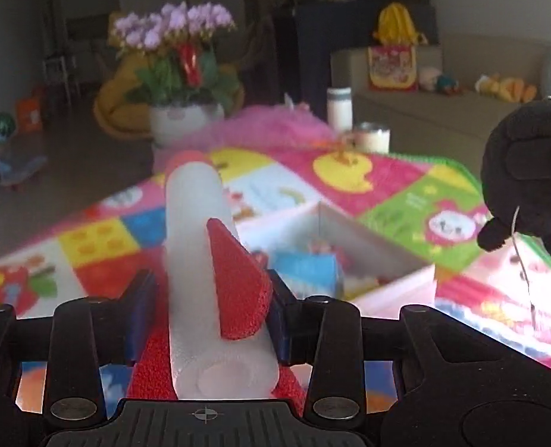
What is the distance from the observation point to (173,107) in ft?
4.394

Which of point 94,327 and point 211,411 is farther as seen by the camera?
point 94,327

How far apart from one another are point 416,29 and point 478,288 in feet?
7.605

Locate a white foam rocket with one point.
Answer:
(200,232)

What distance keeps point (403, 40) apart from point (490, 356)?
8.103 feet

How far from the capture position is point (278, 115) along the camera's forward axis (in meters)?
1.016

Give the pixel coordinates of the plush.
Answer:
[542, 207]

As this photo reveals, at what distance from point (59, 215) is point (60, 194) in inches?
11.65

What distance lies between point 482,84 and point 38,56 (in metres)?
5.001

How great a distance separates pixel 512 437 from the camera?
0.055 m

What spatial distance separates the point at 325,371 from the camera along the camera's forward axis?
7.7 centimetres

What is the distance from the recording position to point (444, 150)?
153.5 cm

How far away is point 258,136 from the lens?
0.969 metres

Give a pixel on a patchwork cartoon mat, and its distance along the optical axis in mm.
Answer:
(382,184), 737 mm

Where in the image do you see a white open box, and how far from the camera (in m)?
[352, 249], 0.483 m

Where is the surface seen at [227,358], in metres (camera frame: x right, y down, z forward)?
(-0.012, 0.035, 0.113)

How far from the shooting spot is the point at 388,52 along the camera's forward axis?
6.736 feet

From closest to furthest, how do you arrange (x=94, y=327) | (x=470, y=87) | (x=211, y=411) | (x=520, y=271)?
1. (x=211, y=411)
2. (x=94, y=327)
3. (x=520, y=271)
4. (x=470, y=87)

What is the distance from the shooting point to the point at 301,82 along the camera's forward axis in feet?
7.850

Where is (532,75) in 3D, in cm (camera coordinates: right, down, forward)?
(116.4, -60.1, 165.3)

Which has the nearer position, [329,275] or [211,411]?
[211,411]
